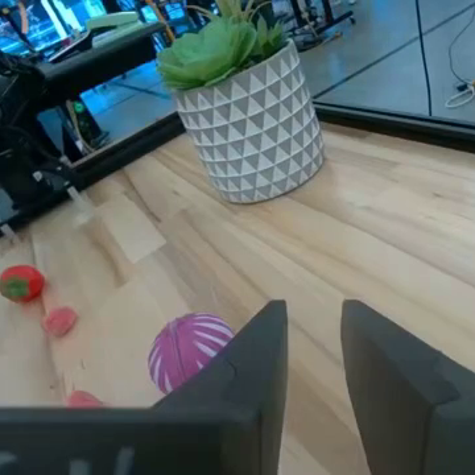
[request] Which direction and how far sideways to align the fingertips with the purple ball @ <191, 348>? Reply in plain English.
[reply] Laterally, the purple ball @ <191, 348> lies away from the gripper tips by 6.2 cm left.
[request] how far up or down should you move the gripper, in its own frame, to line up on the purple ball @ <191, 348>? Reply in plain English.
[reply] The up/down offset of the purple ball @ <191, 348> from the tool axis, in gripper coordinates, is 9.3 cm down.
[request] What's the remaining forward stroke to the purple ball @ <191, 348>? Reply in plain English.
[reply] The remaining forward travel before the fingers are even with the purple ball @ <191, 348> is 11.7 cm.
